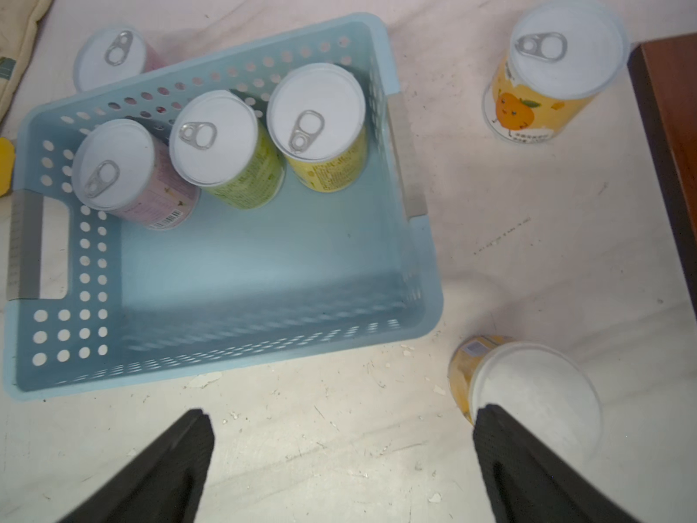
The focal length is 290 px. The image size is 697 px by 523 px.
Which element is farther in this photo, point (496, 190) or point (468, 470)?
point (496, 190)

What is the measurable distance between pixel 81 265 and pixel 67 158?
9.0 centimetres

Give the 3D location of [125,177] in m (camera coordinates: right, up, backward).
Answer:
(-0.182, 0.064, -0.232)

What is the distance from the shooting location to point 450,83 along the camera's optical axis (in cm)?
27.7

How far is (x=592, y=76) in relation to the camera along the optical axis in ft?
0.666

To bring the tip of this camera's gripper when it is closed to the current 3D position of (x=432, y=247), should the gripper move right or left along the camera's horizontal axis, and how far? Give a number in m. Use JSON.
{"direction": "right", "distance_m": 0.051}

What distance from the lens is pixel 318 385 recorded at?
253mm

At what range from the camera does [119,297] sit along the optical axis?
277mm

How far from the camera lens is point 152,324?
10.83 inches

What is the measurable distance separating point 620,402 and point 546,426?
115 millimetres

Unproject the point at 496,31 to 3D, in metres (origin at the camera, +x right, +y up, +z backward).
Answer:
(0.141, 0.205, -0.279)

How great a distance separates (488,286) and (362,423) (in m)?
0.148

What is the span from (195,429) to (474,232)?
23.8 centimetres

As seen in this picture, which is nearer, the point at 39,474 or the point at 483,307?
the point at 483,307

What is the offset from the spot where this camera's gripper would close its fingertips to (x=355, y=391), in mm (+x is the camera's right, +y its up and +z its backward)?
(8, -52, -152)

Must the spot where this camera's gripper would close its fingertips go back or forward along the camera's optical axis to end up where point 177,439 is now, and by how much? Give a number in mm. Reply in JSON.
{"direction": "back", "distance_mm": 18}

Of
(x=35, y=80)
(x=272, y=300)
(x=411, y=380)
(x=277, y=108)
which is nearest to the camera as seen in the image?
(x=277, y=108)

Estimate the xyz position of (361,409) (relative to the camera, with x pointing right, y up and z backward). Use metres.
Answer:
(0.011, -0.114, -0.246)

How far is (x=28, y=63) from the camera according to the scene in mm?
344

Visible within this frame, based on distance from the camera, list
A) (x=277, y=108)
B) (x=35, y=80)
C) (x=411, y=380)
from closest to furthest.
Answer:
(x=277, y=108)
(x=411, y=380)
(x=35, y=80)

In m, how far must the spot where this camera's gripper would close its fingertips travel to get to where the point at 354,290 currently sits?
0.163

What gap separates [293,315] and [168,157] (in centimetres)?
16.7

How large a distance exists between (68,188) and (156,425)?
8.27 inches

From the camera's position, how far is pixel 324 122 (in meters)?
0.218

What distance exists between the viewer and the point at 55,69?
1.115 ft

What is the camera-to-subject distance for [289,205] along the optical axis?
0.277 meters

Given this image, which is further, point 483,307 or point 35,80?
point 35,80
